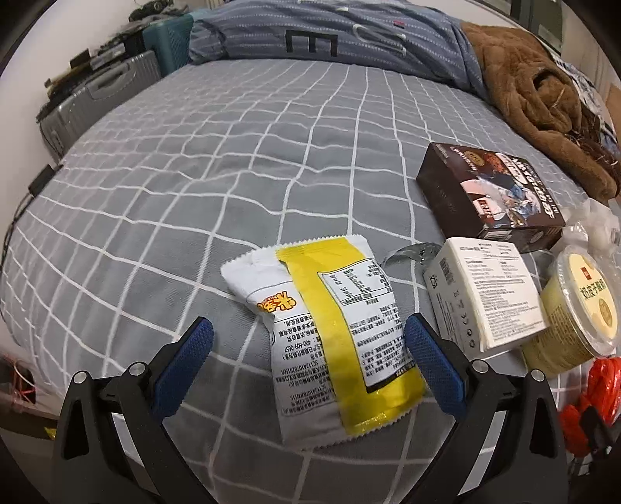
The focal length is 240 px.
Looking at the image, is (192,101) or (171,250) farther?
(192,101)

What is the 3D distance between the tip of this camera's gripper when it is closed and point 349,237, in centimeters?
5.3

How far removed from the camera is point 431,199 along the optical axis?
17.7cm

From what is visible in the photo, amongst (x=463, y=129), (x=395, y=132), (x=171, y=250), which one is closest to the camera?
(x=171, y=250)

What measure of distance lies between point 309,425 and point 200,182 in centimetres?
20.3

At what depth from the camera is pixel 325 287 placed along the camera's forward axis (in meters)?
0.111

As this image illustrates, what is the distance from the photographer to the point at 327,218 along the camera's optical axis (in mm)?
166

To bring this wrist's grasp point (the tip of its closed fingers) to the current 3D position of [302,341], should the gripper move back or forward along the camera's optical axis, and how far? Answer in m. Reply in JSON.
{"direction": "back", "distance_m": 0.037}

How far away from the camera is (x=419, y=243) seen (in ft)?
0.526

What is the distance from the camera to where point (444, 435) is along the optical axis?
0.087 meters

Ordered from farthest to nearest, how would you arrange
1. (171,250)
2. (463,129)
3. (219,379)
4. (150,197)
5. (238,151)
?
(463,129)
(238,151)
(150,197)
(171,250)
(219,379)

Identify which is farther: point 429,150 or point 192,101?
point 192,101

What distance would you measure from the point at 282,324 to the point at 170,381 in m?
0.052

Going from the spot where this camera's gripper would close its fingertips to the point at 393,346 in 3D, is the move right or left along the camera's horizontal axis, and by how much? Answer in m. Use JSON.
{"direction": "right", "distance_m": 0.039}

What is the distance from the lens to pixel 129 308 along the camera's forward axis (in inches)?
4.92

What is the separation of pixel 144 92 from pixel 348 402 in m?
0.809

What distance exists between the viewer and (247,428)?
95 mm

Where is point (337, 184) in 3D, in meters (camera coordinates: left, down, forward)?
(-0.024, -0.057, 0.188)

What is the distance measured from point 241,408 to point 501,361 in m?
0.162

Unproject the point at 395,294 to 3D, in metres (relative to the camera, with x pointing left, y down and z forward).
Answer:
(-0.053, 0.024, 0.137)

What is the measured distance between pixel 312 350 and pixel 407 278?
84mm

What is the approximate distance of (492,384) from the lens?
51 millimetres

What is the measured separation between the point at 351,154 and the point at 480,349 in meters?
0.200

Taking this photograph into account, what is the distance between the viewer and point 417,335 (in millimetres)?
93

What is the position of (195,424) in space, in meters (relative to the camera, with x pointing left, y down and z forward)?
(0.062, 0.093, 0.095)

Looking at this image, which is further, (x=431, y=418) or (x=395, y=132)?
(x=395, y=132)

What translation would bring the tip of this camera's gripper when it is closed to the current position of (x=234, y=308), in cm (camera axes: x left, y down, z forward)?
(4.2, -0.4, 0.1)
